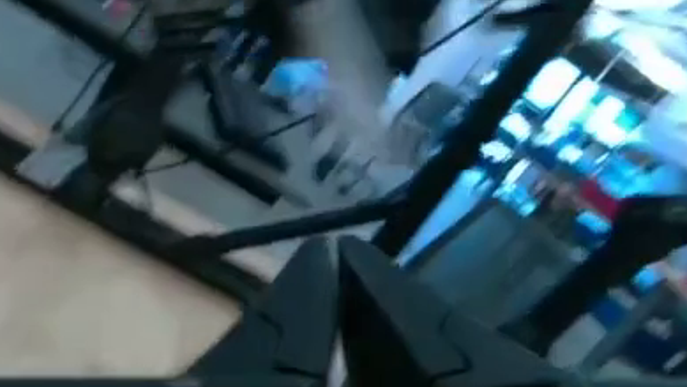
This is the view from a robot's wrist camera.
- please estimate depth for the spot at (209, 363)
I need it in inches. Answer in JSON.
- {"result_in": 2.4}
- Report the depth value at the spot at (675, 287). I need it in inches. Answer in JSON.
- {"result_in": 139.7}
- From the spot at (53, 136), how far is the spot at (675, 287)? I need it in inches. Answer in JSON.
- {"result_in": 143.9}
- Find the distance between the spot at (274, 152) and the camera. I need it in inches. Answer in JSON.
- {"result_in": 44.4}
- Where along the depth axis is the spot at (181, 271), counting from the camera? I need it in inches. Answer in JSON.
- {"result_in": 29.3}
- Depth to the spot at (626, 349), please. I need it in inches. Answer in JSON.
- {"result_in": 145.8}
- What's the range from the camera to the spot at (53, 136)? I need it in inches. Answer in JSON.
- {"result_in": 30.6}
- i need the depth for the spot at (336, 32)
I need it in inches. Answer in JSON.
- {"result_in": 9.4}
